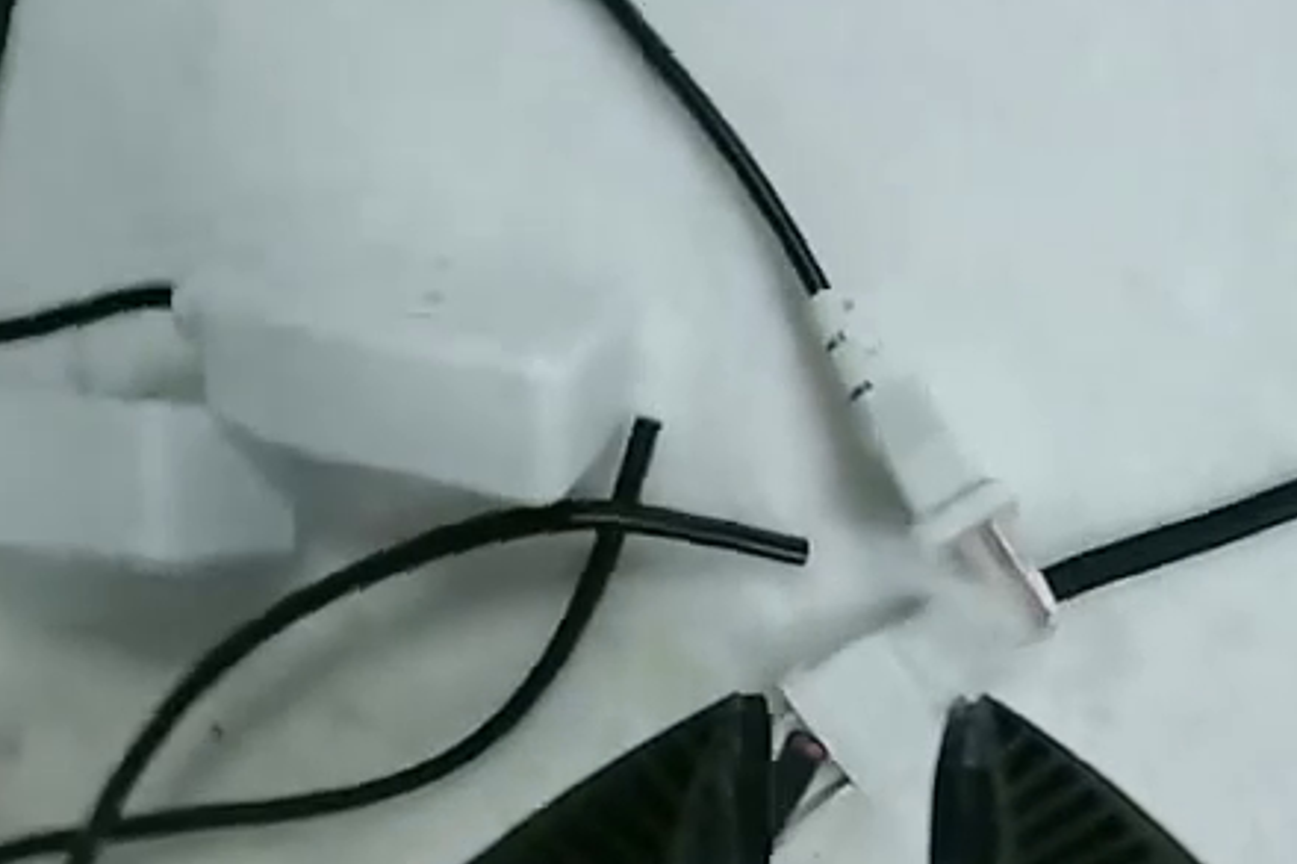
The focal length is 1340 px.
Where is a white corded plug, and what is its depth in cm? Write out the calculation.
Pixel: (959, 505)
Edges: (811, 317), (1048, 622)
Span in pixels = √((1048 - 811)² + (622 - 317)²) = 386 px
Actual span ≈ 5.3 cm
Distance from the camera = focal length × actual span / span in pixels = 1340 × 5.3 / 386 = 18.4 cm
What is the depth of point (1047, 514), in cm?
18.2
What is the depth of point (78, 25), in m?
0.192
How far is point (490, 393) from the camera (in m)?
0.158
